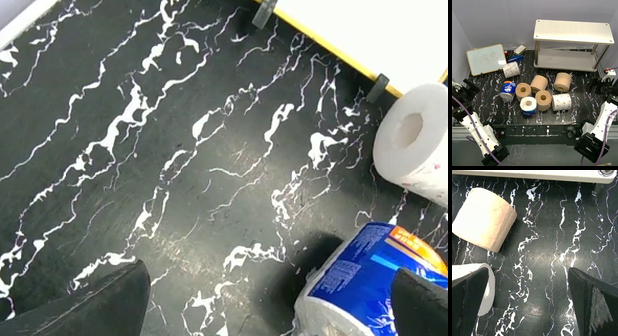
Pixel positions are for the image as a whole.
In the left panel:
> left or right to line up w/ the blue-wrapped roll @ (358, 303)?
Right for the blue-wrapped roll @ (358, 303).
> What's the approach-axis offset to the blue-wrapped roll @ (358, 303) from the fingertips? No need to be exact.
Around 8 cm forward.
